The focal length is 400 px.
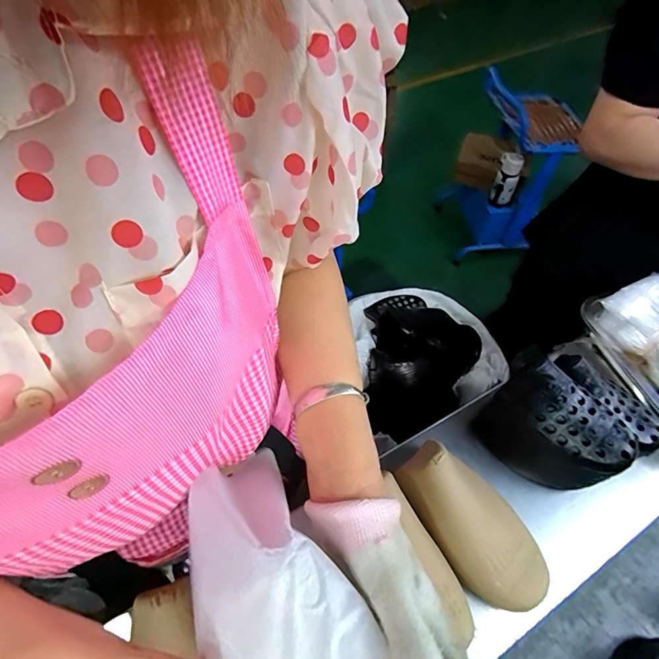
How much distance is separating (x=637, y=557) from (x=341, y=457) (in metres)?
0.47

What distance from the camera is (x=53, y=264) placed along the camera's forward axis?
0.16m

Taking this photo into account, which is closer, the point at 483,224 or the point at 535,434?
the point at 535,434

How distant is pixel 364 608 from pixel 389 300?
789 millimetres

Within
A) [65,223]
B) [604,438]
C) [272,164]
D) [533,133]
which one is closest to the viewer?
[65,223]

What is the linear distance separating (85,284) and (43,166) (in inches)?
1.76

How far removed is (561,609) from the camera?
0.47 meters

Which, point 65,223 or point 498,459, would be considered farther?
point 498,459

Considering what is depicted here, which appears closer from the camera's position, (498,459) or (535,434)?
(535,434)

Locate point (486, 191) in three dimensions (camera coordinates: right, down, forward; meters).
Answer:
(0.595, -0.523, 1.518)

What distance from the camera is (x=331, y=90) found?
18.3 cm

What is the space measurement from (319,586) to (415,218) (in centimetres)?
185.0

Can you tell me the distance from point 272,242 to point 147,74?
10.2cm

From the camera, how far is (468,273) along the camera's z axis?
1.63 meters

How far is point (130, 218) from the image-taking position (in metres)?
0.15

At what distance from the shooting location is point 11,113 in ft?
0.39

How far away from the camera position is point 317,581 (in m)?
0.22

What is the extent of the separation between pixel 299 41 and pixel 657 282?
2.114ft

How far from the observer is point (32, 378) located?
0.538ft

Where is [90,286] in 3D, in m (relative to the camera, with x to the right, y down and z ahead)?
(-0.096, -0.017, 0.162)

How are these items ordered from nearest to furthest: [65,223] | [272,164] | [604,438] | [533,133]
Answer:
[65,223]
[272,164]
[604,438]
[533,133]

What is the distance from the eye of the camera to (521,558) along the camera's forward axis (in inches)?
16.45

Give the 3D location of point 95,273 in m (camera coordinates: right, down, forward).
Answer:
(-0.094, -0.022, 0.162)
